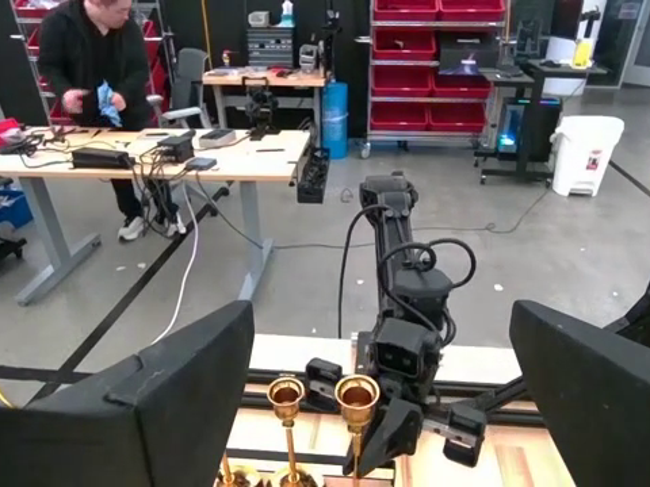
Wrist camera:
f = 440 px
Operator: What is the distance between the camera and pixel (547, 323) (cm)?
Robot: Somewhere near 9 centimeters.
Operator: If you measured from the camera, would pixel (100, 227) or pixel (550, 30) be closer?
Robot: Pixel (100, 227), it seems.
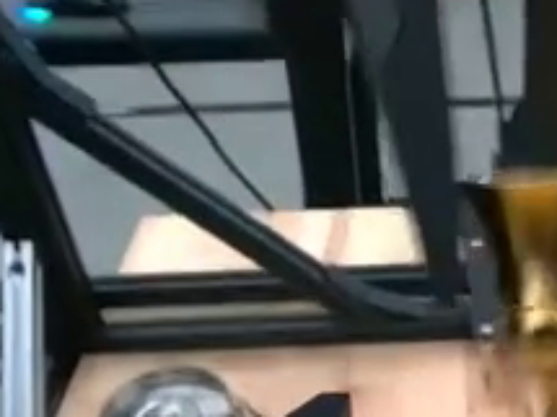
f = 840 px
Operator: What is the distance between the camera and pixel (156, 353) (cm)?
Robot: Somewhere near 67 centimeters.
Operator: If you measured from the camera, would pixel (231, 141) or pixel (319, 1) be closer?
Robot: Pixel (319, 1), it seems.
